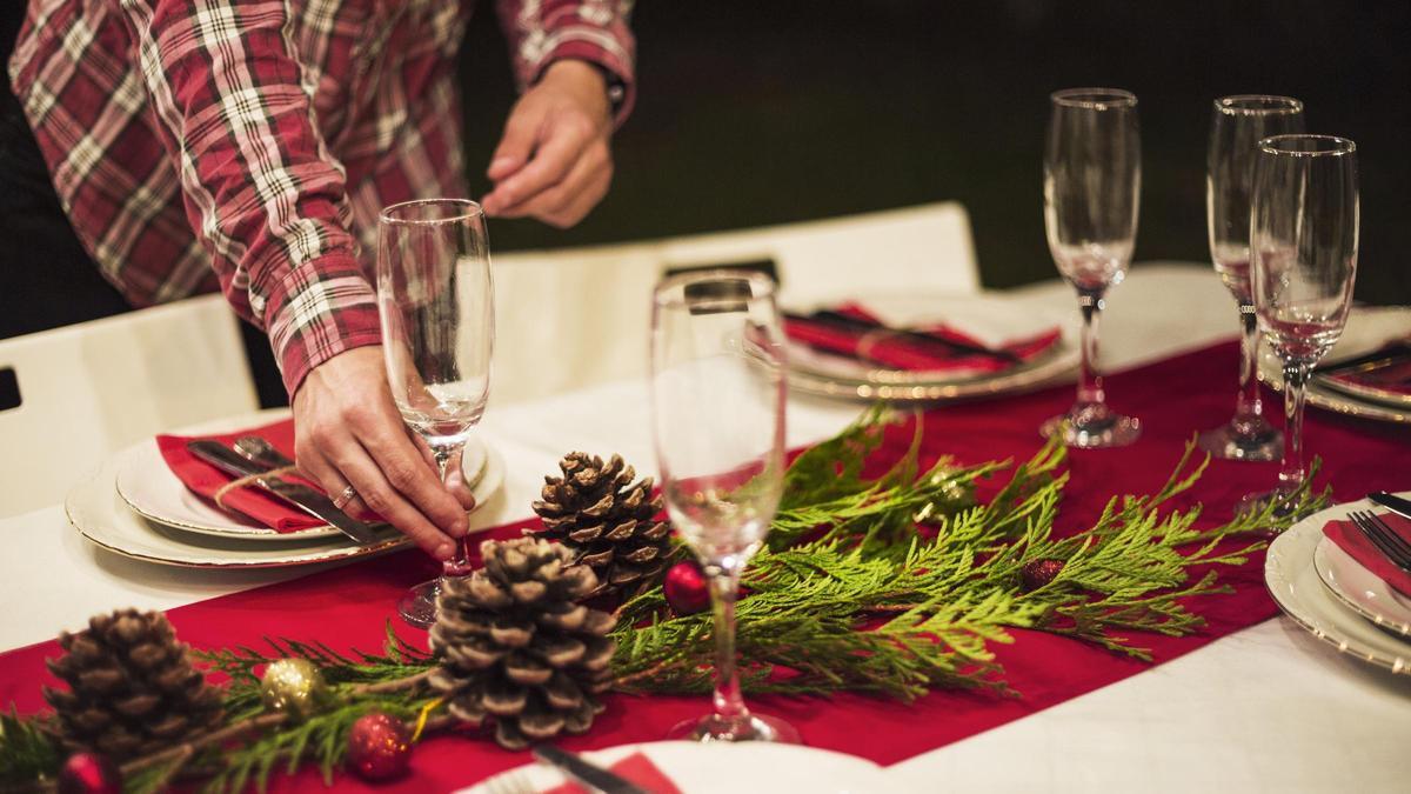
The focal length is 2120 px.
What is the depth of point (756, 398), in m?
0.971
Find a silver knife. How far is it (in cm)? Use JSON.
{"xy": [282, 489], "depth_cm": 126.5}
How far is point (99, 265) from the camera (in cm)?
168.8
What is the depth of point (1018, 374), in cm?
152.8
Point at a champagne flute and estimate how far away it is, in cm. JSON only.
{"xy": [720, 452], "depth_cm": 97.6}
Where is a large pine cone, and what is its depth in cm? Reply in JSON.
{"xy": [523, 641], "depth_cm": 102.5}
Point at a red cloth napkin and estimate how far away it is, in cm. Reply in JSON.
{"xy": [909, 346], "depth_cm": 156.9}
